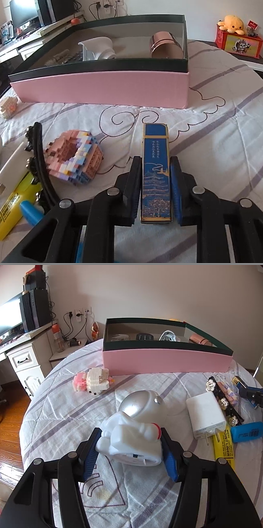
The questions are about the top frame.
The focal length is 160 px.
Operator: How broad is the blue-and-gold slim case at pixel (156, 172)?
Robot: 0.7 in
